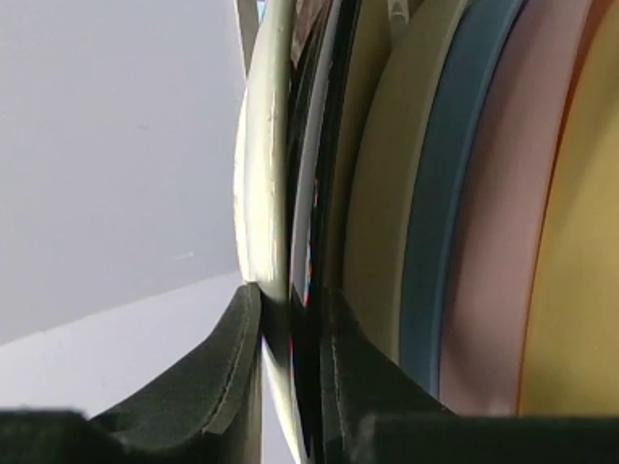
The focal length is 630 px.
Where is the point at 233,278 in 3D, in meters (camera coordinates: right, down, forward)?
(-0.098, 0.061, 0.830)

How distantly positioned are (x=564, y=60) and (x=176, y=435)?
0.108m

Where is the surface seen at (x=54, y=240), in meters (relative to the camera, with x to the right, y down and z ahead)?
(-0.288, 0.009, 0.721)

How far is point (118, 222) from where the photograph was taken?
0.752 meters

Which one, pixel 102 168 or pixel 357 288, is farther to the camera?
pixel 102 168

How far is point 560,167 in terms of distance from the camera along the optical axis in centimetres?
12.3

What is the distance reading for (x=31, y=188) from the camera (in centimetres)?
68.9

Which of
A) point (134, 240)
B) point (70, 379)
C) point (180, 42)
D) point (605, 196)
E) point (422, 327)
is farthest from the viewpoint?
point (134, 240)

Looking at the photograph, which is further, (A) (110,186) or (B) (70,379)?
(A) (110,186)

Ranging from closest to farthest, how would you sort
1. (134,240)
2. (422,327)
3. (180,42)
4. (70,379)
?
(422,327) < (70,379) < (180,42) < (134,240)

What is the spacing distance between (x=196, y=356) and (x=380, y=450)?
69 millimetres

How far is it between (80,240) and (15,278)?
80mm

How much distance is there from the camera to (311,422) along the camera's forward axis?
0.126m

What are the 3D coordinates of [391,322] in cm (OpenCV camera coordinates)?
(1.9, 2.1, 14.9)

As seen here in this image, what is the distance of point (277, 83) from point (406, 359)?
2.75 inches

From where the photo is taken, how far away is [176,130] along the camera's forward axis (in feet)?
2.448

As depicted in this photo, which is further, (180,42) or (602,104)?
(180,42)

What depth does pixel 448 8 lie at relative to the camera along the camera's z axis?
0.506 ft

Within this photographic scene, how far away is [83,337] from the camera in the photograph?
0.734 m

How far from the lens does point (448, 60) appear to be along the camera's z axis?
0.489 feet

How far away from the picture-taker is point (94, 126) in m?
0.699

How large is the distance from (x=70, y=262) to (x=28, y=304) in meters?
0.066

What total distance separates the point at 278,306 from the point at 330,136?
3.6 cm
